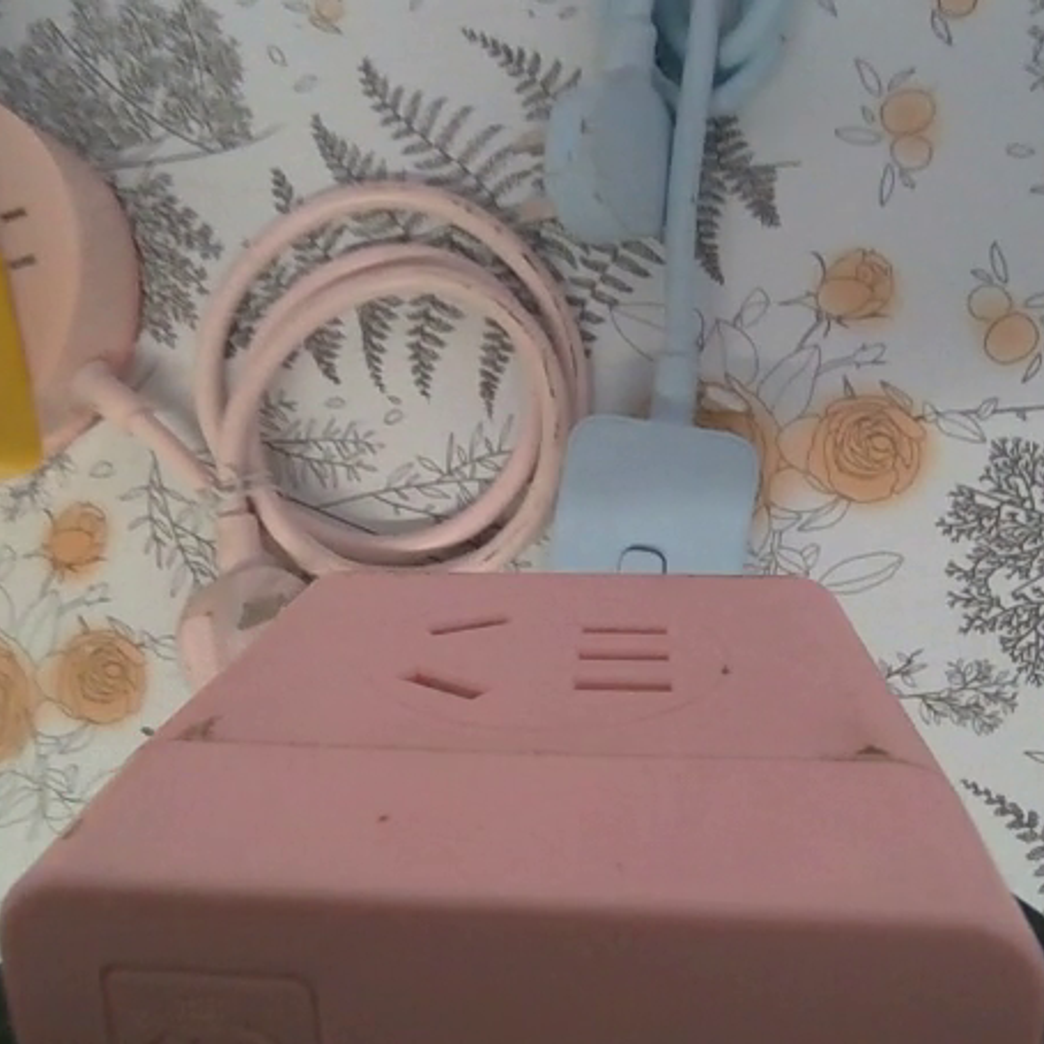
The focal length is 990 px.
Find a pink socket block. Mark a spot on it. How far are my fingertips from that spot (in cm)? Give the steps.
Where the fingertips would meet: pixel (546, 912), depth ≈ 9.5 cm
Pink socket block: pixel (539, 849), depth ≈ 5.8 cm
Ahead = object depth - fingertip depth = 5.8 - 9.5 = -3.7 cm
Right of the fingertips ≈ -0.1 cm
Down from the fingertips ≈ -1.7 cm
Straight-line distance = √(ahead² + right² + down²) = √((-3.7)² + (-0.1)² + (-1.7)²) = 4.1 cm
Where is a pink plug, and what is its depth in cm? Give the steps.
Position in the image: (51, 208)
Edges: (9, 274), (132, 235)
Size in the image = √((132 - 9)² + (274 - 235)²) = 129 px
Actual size ≈ 3.4 cm
Depth = focal length × actual size / size in the image = 990 × 3.4 / 129 = 26.1 cm
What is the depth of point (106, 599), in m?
0.276
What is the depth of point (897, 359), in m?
0.241
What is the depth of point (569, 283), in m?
0.255
